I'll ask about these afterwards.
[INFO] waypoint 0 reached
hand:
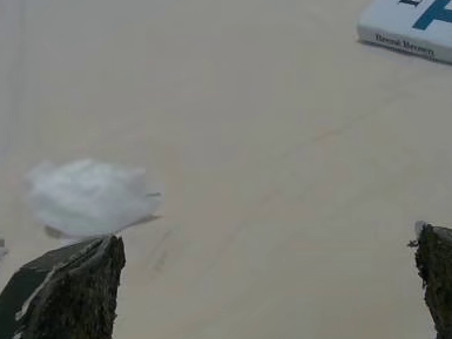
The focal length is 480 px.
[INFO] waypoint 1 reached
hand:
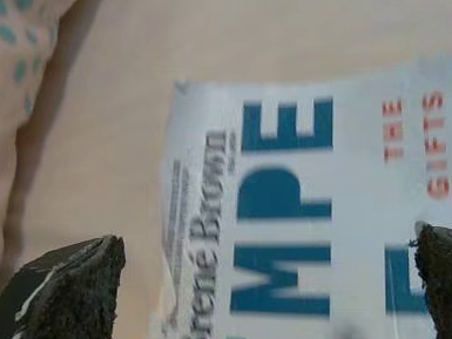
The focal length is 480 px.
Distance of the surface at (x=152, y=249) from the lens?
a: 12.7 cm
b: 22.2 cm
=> b: 22.2 cm
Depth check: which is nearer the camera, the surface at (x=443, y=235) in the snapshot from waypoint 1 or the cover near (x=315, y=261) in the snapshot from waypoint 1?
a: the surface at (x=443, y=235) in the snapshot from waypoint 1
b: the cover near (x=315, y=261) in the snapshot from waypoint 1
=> a: the surface at (x=443, y=235) in the snapshot from waypoint 1
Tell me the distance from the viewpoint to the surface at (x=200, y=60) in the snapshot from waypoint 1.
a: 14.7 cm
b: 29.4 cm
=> b: 29.4 cm
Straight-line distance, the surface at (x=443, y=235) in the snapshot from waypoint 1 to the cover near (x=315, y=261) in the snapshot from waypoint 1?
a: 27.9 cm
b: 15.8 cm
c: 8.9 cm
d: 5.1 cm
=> c: 8.9 cm
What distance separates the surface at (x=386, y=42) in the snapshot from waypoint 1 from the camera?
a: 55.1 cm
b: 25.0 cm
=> b: 25.0 cm
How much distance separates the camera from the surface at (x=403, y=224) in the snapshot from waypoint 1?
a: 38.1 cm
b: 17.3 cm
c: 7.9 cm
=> b: 17.3 cm
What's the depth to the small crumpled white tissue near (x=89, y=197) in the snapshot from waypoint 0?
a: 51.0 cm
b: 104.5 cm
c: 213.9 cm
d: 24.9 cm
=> d: 24.9 cm
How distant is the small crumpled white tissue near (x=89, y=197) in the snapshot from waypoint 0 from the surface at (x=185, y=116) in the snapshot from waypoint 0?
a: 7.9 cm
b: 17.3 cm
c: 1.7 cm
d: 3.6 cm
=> a: 7.9 cm
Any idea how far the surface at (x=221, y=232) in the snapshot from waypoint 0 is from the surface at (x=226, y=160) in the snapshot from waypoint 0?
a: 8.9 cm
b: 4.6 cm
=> b: 4.6 cm
